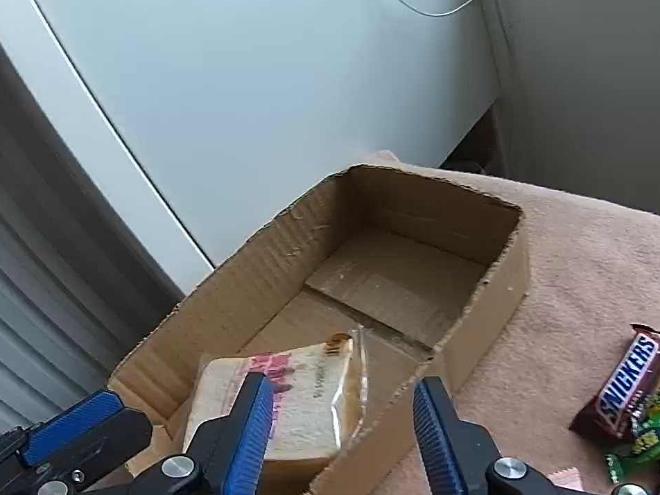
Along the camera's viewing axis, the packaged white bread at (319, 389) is 22 cm out.
